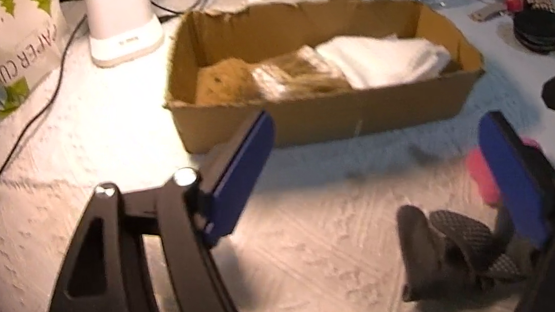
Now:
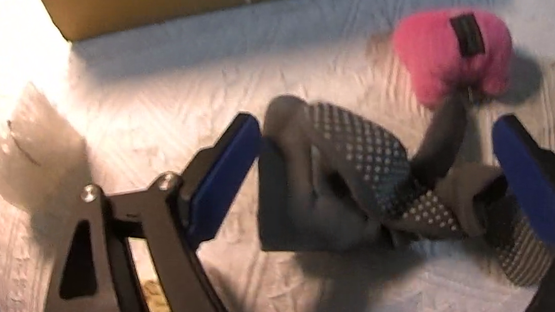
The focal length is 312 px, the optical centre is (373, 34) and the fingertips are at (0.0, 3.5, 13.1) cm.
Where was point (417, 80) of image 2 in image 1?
[483, 188]
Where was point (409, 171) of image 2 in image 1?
[491, 243]
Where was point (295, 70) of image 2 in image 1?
[401, 187]
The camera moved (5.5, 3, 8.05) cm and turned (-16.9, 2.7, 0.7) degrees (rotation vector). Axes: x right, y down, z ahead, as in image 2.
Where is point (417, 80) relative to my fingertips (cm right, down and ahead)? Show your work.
Match in image 1: (483, 188)
Lens distortion: too large to triangulate
Estimated depth ≈ 16.2 cm
Right of the camera = (x - centre x) * depth / focal length = (417 - 373) * 16.2 / 312 = 2.3 cm
Down from the camera = (y - centre y) * depth / focal length = (80 - 34) * 16.2 / 312 = 2.4 cm
Offset = (right, down, depth) - fingertips = (2.3, 2.4, 16.2) - (0.0, 3.5, 13.1) = (2.3, -1.1, 3.1) cm
Would closing now pinch that exact spot? no
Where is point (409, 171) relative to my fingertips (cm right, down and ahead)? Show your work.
Match in image 1: (491, 243)
Lens distortion: too large to triangulate
Estimated depth ≈ 11.1 cm
Right of the camera ≈ 1.4 cm
Down from the camera ≈ 5.3 cm
Offset = (right, down, depth) - fingertips = (1.4, 5.3, 11.1) - (0.0, 3.5, 13.1) = (1.4, 1.8, -2.0) cm
Would closing now pinch that exact spot? maybe
